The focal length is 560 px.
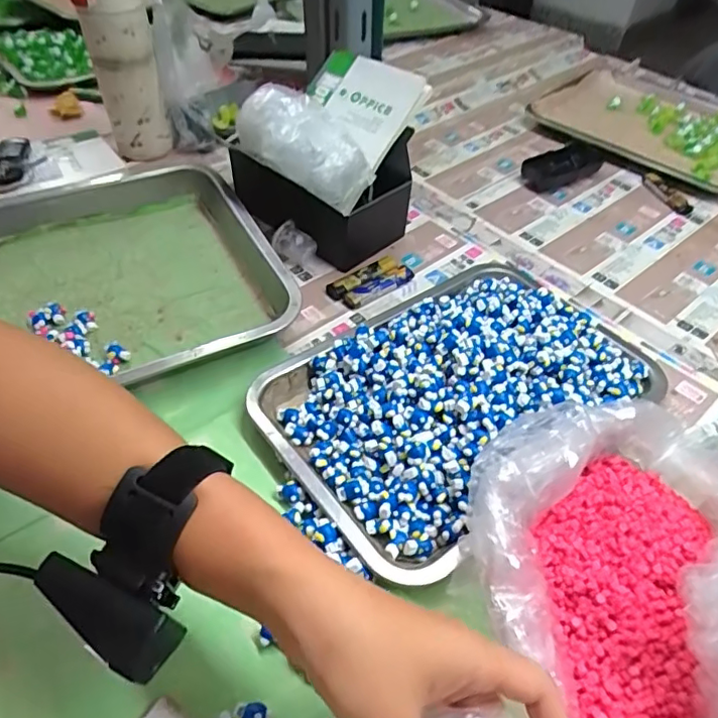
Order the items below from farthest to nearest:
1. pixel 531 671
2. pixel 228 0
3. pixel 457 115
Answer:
pixel 228 0
pixel 457 115
pixel 531 671

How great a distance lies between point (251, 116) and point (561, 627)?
50.4 centimetres

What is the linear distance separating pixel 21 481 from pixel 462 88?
2.708ft

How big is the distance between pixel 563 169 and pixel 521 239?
13.5 cm

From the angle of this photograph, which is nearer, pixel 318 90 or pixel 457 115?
pixel 318 90

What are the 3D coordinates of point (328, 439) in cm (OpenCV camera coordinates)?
(-2.3, 6.1, 42.4)

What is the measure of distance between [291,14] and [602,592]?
42.38 inches

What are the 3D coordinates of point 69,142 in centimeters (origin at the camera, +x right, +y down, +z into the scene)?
(-39.7, -29.6, 76.9)

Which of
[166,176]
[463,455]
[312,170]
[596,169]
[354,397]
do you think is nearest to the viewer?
[463,455]

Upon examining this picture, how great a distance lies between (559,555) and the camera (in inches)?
13.81

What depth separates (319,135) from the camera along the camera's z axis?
0.54 meters

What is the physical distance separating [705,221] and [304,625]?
67.6 centimetres

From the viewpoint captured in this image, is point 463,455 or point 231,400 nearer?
point 463,455

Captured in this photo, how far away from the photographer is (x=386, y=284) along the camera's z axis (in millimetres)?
564

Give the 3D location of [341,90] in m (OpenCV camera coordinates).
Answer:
(-0.019, -0.295, 0.616)

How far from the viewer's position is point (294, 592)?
23.0cm

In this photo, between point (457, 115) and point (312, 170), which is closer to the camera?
point (312, 170)

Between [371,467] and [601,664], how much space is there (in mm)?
181

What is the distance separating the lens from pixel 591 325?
49.9 centimetres

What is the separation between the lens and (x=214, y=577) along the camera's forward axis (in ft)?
0.82

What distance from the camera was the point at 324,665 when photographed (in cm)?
22.2

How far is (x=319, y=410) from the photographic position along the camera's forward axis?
1.452 ft

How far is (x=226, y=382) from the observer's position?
48.6 centimetres
